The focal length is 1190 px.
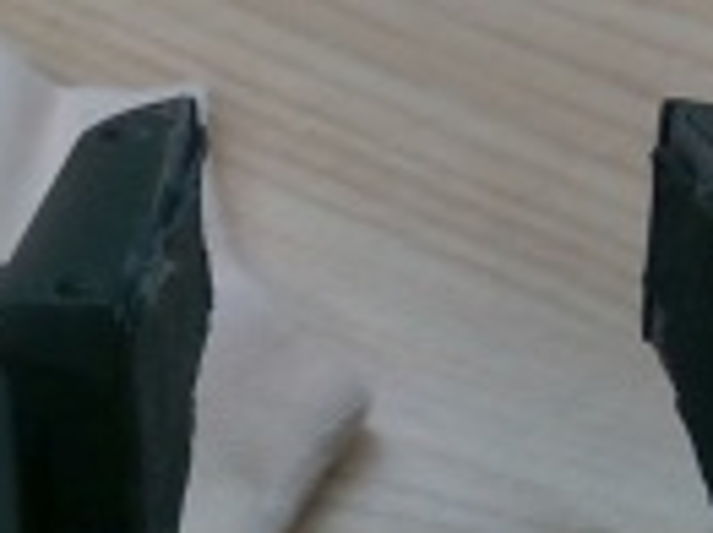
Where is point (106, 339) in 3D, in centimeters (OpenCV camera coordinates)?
(-1.5, 0.4, 7.3)

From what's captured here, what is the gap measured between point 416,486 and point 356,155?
0.161 ft

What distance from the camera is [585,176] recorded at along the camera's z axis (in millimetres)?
167

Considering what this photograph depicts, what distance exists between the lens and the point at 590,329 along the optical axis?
15.6cm

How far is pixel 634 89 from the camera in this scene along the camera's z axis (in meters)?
0.17

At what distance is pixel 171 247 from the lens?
85 mm

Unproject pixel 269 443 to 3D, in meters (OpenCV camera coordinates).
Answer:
(-0.011, 0.022, 0.151)

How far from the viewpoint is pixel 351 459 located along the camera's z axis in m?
0.15

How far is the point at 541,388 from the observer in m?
0.15

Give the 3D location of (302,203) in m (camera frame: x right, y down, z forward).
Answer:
(-0.008, -0.009, 0.167)

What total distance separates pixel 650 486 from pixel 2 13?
0.399ft

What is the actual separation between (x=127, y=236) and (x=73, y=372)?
0.01 meters

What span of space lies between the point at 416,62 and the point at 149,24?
0.04m

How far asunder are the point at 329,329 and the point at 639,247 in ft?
0.14

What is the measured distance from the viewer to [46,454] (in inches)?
2.95

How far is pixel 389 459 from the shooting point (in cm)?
14.9

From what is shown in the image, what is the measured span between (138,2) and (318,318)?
64mm

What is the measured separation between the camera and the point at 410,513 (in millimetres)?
146
